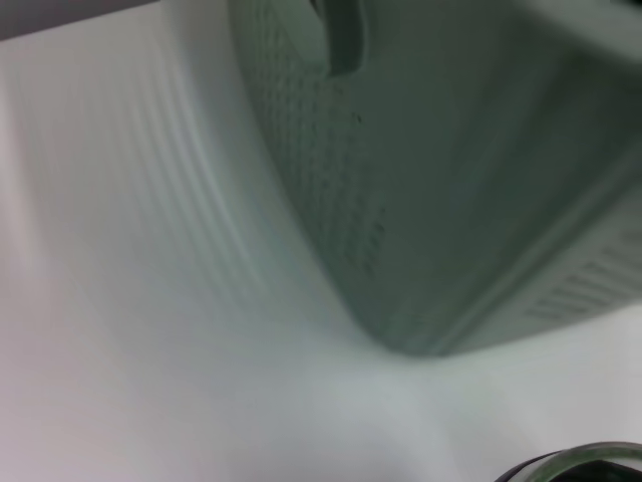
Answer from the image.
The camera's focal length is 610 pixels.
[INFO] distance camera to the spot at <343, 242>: 23.7 centimeters.
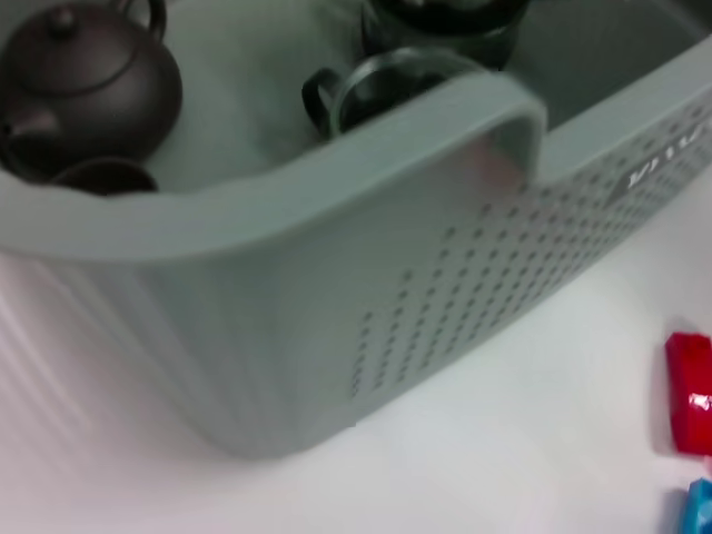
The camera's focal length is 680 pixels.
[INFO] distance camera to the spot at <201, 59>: 34.9 centimeters.
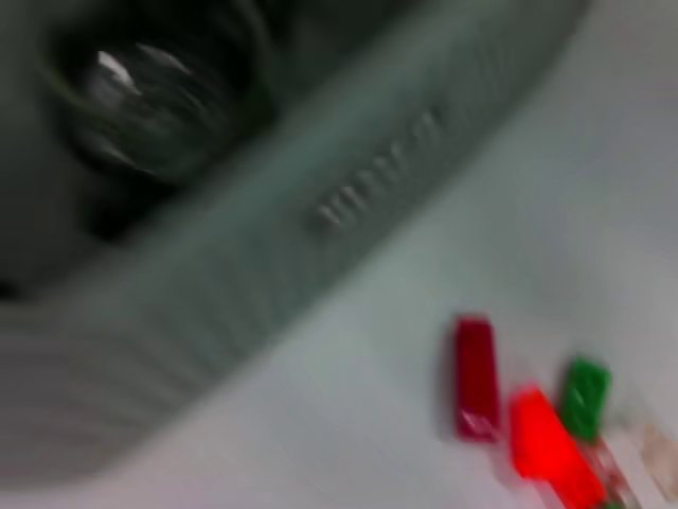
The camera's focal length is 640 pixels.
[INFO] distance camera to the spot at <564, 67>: 31.3 centimeters.
